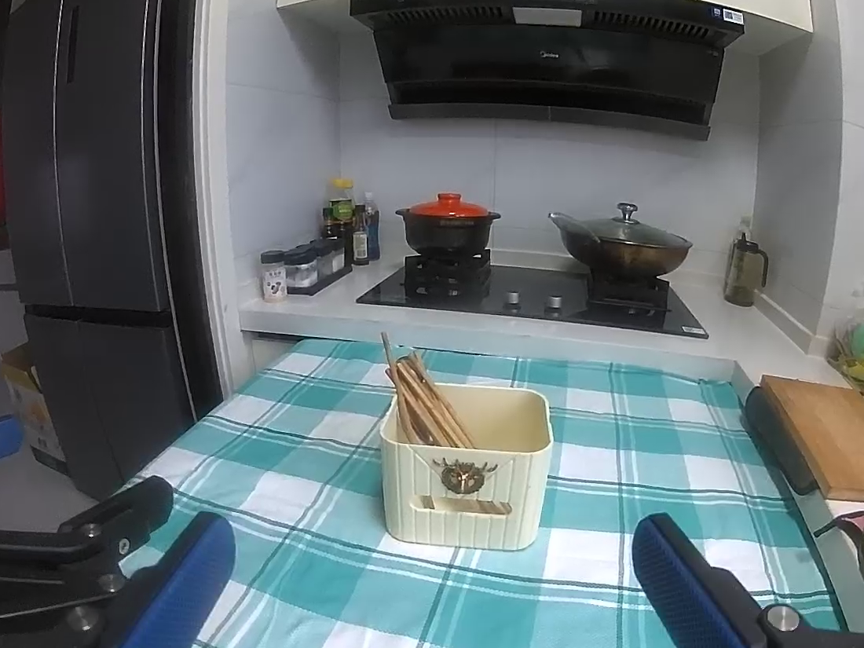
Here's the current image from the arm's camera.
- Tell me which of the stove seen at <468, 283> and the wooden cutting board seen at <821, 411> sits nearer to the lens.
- the wooden cutting board
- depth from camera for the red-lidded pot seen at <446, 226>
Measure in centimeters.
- 104.8cm
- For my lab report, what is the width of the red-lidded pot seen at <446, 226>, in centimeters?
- 20.0cm
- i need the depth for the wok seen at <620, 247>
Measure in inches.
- 35.7in
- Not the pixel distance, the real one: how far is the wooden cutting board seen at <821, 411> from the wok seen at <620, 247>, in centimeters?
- 51.9cm
